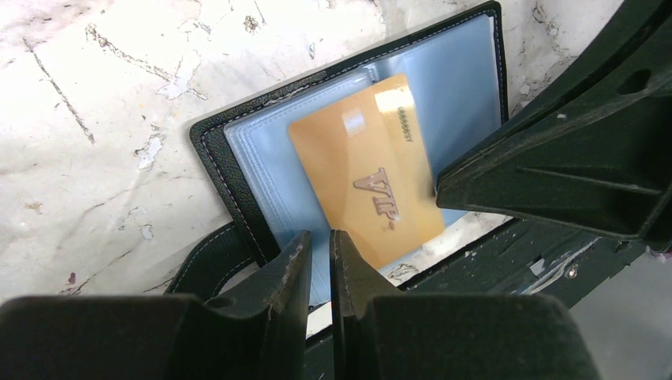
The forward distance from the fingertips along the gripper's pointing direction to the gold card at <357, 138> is 2.9 centimeters.
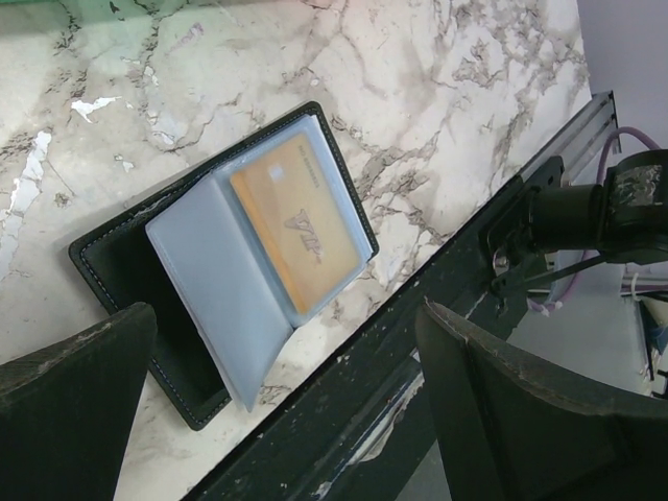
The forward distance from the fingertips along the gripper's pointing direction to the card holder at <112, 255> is 3.8 centimeters.
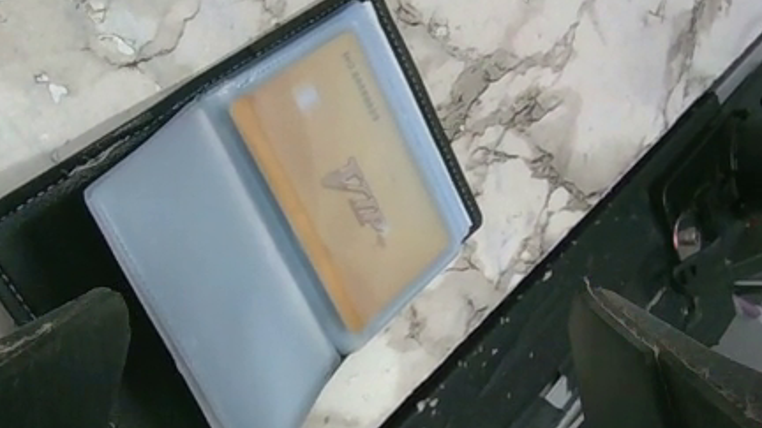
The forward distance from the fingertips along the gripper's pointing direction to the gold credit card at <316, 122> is 9.4 centimeters.
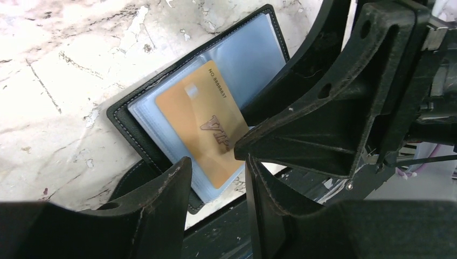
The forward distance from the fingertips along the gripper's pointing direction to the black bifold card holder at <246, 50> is 9.1 centimeters.
